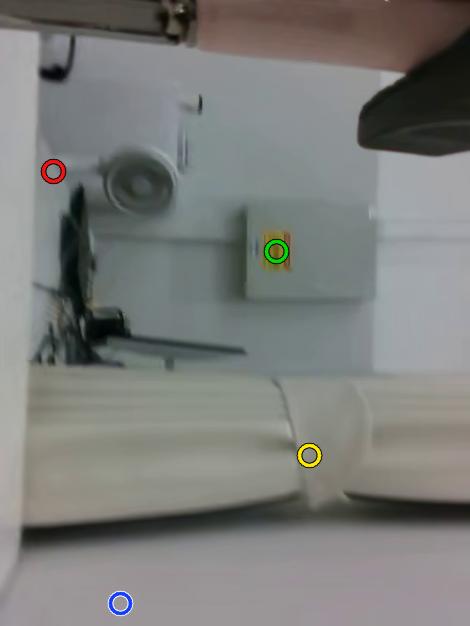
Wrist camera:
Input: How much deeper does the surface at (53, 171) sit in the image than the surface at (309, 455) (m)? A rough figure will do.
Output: 0.5
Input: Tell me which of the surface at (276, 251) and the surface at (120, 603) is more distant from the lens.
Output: surface at (276, 251)
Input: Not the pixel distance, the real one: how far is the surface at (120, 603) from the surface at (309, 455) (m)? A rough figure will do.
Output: 0.3
